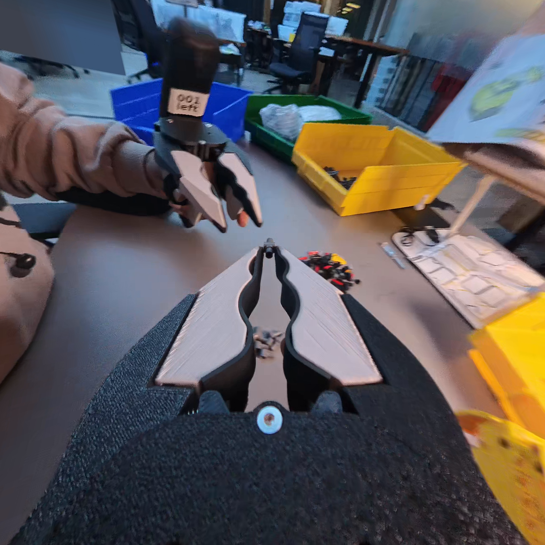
**State how much farther from the camera the surface at (101, 212) is than the grey table at (124, 283). (in centimetres) Leave out the unit.**
8.0

**State how much farther from the camera the surface at (461, 4) is than the surface at (287, 150). (in centimetres) Leave out the unit.**
282.4

**State how much farther from the camera the surface at (481, 37) is than the surface at (78, 179). (in centimetres) Leave out the unit.**
286.1

**State how much farther from the camera the surface at (156, 58) is than the surface at (220, 204). (in centimetres) Leave out the unit.**
225.6

**how far away is the surface at (220, 204) from the surface at (78, 179)
(in centimetres) Leave out the unit.**
26.0

**What is the true 3D distance from the surface at (156, 58) to the grey table at (124, 283)? (in centimetres) Leave out the unit.**
336.5

